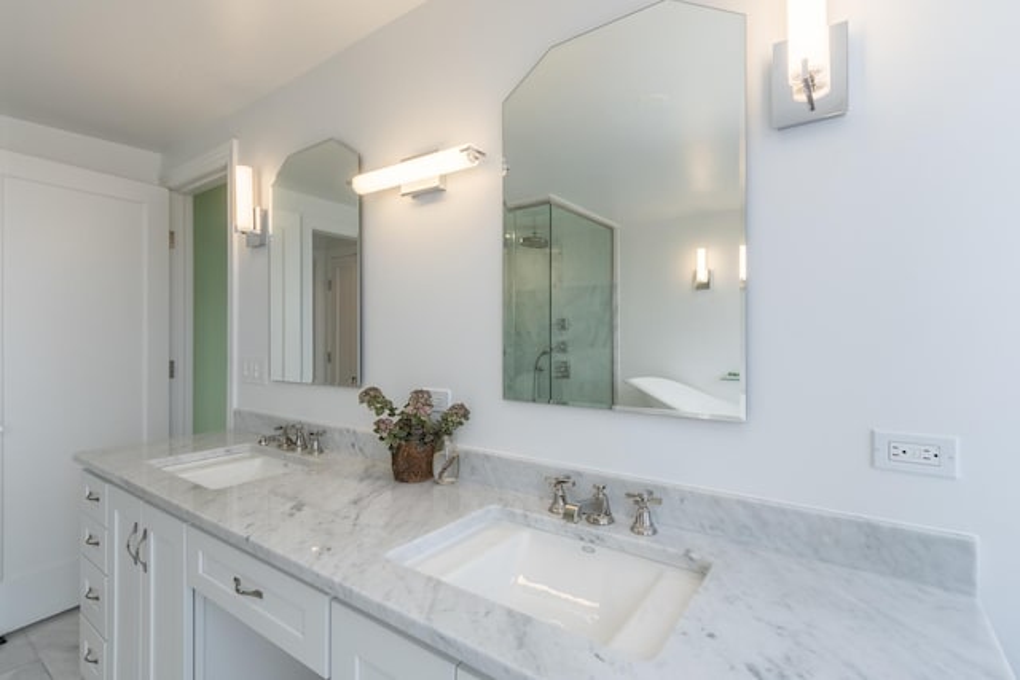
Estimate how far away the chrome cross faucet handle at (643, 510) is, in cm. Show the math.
Opposite edges: (645, 489), (645, 536)
Physical span ~ 10.1 cm
Span in the image = 536 - 489 = 47 px
Focal length ~ 500 px
Distance = focal length * physical span / span in the image = 500 * 10.1 / 47 = 107.4 cm
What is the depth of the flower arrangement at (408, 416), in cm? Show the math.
Opposite edges: (359, 402), (468, 408)
Physical span ~ 31.6 cm
Span in the image = sqrt((468 - 359)**2 + (408 - 402)**2) = 109 px
Distance = focal length * physical span / span in the image = 500 * 31.6 / 109 = 145.0 cm
